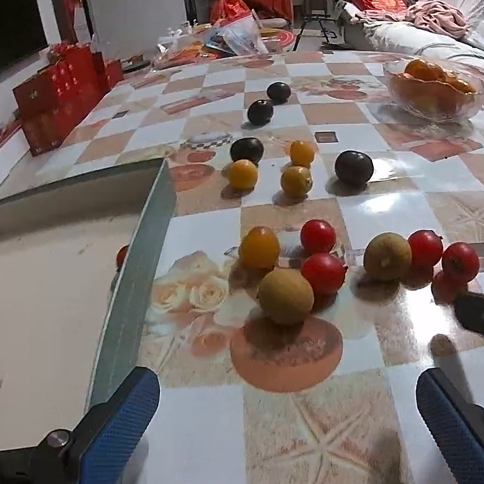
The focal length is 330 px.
1. Before I do anything, I need to know how wide the round yellow-brown fruit at pixel 285,294 is.
~2.6 cm
